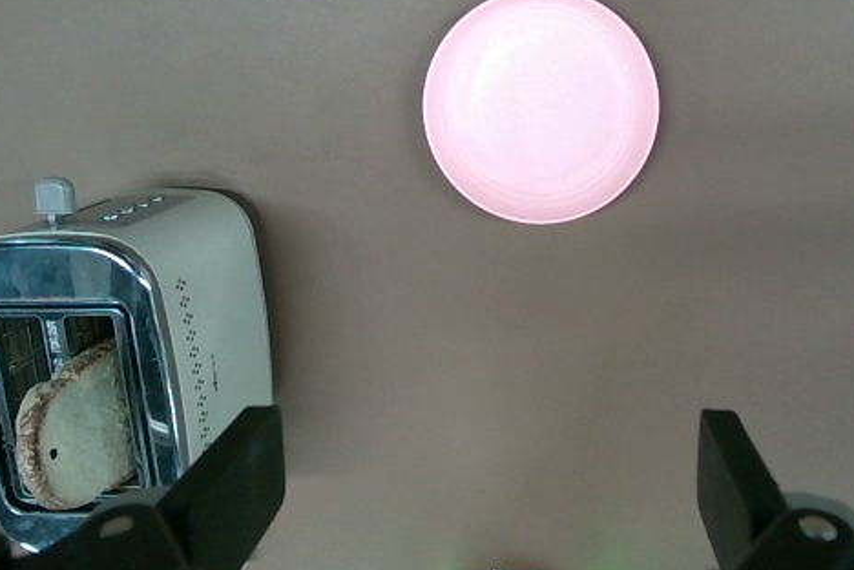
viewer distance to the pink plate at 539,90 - 616mm
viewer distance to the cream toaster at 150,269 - 490mm
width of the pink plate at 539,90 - 201mm
